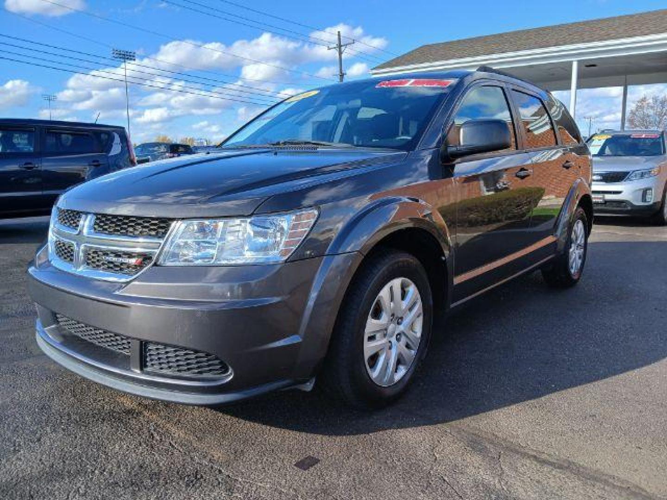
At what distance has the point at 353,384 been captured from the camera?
104 inches

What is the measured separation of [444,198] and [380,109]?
845mm

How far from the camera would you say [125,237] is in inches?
94.0

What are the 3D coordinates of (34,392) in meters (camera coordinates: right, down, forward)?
(-1.62, 0.77, 3.04)

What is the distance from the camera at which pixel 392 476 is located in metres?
2.29

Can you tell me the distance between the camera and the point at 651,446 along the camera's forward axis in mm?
2535

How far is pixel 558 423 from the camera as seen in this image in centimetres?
273

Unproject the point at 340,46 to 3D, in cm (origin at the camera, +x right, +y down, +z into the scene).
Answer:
(49, -1396, 3856)

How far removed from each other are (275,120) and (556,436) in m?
2.85

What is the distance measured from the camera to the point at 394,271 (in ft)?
9.15

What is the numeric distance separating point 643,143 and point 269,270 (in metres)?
10.1

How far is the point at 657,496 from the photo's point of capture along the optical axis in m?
2.16

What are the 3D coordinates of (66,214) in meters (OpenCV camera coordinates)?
(-1.31, -0.17, 2.76)

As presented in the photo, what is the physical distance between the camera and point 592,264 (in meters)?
6.53

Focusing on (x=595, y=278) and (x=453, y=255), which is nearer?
(x=453, y=255)

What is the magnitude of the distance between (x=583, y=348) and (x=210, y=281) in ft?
8.89

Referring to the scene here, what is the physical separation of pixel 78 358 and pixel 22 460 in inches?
18.3

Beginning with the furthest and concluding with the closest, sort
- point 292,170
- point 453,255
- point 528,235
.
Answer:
point 528,235
point 453,255
point 292,170

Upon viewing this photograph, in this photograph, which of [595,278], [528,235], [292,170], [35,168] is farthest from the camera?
[35,168]

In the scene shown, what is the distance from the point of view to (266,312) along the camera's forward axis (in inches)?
88.2

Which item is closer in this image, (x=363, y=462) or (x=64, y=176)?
(x=363, y=462)

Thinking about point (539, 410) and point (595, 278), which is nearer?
point (539, 410)

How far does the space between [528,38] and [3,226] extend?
678 inches
